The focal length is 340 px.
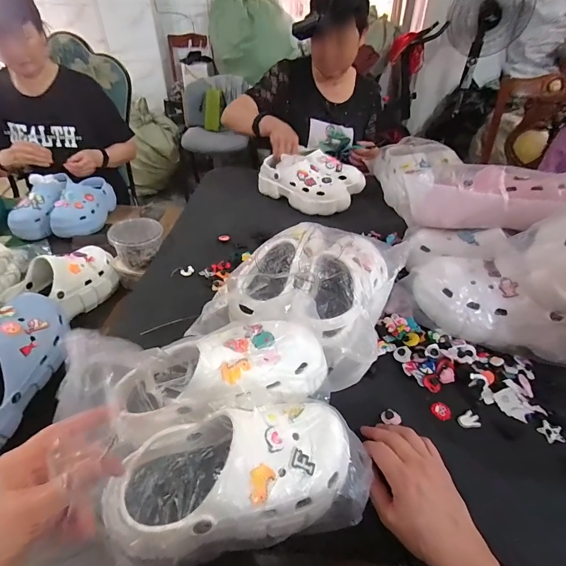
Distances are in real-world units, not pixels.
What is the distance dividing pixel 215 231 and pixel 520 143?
5.350ft

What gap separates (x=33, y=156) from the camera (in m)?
1.039

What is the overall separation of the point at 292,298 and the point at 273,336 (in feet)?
0.273

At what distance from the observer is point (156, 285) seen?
0.683 metres

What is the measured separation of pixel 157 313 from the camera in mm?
633

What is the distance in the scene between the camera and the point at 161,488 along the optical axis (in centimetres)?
29.3

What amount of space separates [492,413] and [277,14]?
8.988 ft

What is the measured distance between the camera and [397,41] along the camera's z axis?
2.309 meters

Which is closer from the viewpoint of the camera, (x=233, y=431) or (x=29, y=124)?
(x=233, y=431)

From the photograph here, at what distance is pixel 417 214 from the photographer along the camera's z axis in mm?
633

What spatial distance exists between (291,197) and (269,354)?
58.4 cm

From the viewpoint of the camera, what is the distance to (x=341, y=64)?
101.7cm

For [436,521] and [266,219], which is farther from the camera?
[266,219]

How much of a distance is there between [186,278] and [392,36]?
8.256ft

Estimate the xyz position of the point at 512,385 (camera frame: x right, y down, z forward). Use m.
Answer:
(0.326, 0.145, 0.499)

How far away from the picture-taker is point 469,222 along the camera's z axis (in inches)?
23.86

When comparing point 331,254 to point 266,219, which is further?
point 266,219

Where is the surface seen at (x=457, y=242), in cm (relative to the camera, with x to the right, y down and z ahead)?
(30.6, -7.2, 61.1)

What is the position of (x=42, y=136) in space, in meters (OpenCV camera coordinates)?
(-0.802, -0.487, 1.126)

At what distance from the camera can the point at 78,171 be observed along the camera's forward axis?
1.064 m

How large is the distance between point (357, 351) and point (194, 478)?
227 mm

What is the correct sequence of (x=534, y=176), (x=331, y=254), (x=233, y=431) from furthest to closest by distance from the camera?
1. (x=534, y=176)
2. (x=331, y=254)
3. (x=233, y=431)

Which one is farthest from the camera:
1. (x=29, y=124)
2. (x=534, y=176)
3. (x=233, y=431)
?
(x=29, y=124)
